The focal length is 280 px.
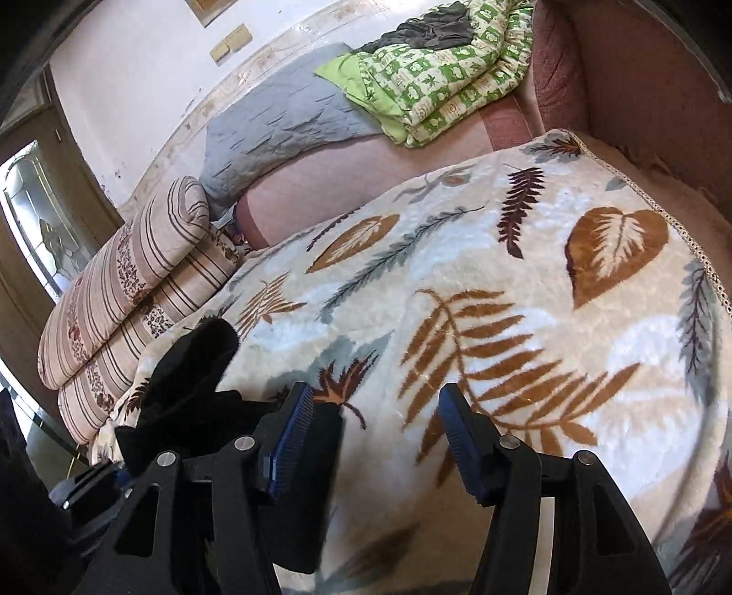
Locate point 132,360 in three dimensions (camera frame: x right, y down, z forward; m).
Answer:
(-0.571, 0.107, 0.479)

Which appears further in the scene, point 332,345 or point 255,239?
point 255,239

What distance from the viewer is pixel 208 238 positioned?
58.2 cm

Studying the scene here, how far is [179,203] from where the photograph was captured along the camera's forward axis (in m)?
0.491

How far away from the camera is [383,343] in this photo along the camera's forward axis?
0.806 ft

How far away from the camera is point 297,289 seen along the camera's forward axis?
1.294 ft

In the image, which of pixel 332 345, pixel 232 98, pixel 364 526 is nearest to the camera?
pixel 364 526

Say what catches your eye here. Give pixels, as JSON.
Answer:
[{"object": "pants", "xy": [192, 380]}]

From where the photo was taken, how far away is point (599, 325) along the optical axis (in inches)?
5.91

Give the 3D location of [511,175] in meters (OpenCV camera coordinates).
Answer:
(0.209, -0.210, 0.349)

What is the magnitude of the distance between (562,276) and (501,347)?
0.090 metres

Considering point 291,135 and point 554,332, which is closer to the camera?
point 554,332

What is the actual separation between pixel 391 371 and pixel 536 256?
0.554ft

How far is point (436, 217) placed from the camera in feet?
1.144

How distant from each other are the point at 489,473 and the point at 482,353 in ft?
0.403

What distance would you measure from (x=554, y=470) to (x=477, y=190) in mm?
389

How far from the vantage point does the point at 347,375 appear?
0.790 ft

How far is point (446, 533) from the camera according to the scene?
0.111m
